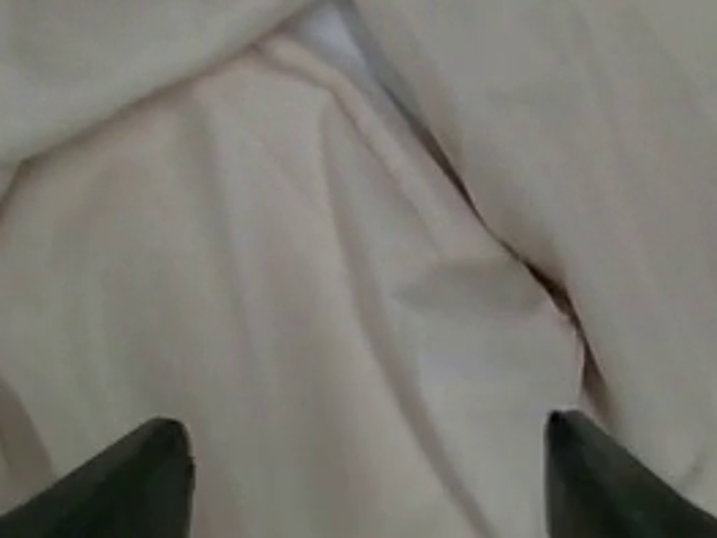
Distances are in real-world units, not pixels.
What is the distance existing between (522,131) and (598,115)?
0.071 feet

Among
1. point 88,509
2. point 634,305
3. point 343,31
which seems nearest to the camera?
point 88,509

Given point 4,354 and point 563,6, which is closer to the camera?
point 563,6

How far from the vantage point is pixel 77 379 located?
30.9 centimetres

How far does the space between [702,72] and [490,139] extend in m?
0.062

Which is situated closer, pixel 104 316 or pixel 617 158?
pixel 617 158

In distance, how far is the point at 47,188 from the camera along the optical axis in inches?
12.55

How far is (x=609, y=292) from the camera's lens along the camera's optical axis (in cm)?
25.1

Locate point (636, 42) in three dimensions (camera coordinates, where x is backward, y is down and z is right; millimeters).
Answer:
(-282, -60, 73)

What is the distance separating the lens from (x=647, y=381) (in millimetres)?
246

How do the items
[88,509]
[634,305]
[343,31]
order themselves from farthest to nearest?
[343,31] → [634,305] → [88,509]

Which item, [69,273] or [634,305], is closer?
[634,305]

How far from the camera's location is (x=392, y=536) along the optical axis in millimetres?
285

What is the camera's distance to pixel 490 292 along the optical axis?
0.866 feet

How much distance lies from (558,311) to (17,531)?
175 mm

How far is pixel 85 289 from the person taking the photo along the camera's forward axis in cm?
31.2

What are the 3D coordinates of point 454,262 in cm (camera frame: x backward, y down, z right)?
(-27.5, -0.2, 2.5)

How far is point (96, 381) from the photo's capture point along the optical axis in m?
0.308

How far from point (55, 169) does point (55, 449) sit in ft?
0.266

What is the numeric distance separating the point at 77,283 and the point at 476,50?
132mm

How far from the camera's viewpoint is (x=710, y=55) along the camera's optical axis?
0.281 meters

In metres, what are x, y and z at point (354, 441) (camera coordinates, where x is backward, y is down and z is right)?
(-0.290, 0.047, -0.001)

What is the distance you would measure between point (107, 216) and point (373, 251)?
85 mm
